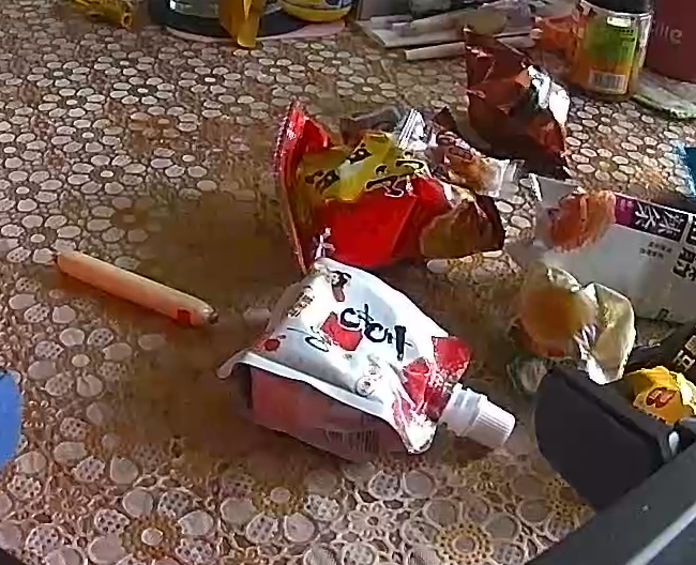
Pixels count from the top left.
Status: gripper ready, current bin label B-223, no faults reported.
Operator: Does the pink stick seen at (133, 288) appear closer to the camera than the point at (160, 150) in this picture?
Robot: yes
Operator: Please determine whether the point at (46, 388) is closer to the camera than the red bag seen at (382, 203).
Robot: yes
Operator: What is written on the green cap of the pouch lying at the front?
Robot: The cap on that pouch is white, not green, and no writing can be seen on it.
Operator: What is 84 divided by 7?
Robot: It is 12.
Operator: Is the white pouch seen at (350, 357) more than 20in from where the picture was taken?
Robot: no
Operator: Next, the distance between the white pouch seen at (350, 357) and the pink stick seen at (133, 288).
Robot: around 4.2in
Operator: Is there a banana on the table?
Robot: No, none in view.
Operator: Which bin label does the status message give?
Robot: The bin label given is B-223.
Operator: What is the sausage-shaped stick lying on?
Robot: It is lying on the flower-patterned table covering.
